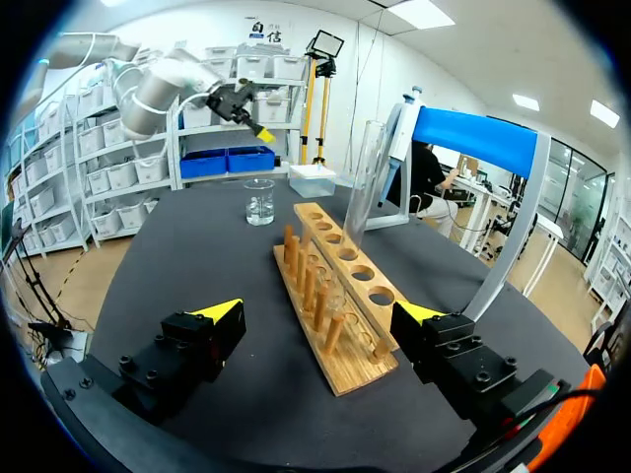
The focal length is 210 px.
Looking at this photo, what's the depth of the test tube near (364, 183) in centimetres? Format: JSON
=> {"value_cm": 17.9}
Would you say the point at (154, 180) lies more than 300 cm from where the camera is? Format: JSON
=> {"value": false}
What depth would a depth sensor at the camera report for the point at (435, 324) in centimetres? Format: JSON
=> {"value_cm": 6.7}
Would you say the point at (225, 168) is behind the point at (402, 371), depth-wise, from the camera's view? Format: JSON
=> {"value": true}
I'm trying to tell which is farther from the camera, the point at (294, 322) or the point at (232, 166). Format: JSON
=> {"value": "point at (232, 166)"}
